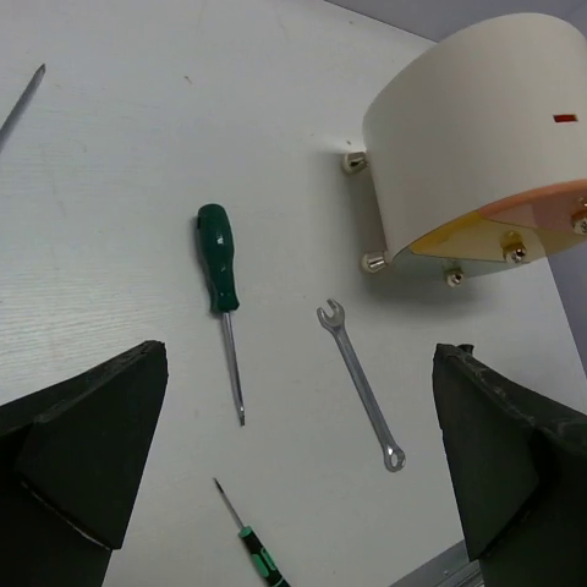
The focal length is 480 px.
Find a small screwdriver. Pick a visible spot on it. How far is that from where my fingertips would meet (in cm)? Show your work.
Where the fingertips would meet: pixel (297, 352), depth ~ 14.9 cm
Small screwdriver: pixel (217, 241), depth ~ 42.2 cm
Forward = object depth - fingertip depth = 42.2 - 14.9 = 27.3 cm
Right of the fingertips ~ -8.1 cm
Down from the fingertips ~ -6.7 cm
Straight-line distance = sqrt(forward**2 + right**2 + down**2) = sqrt(27.3**2 + (-8.1)**2 + (-6.7)**2) = 29.3 cm
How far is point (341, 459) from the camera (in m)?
0.46
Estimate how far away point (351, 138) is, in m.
0.60
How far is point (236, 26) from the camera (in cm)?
54.1
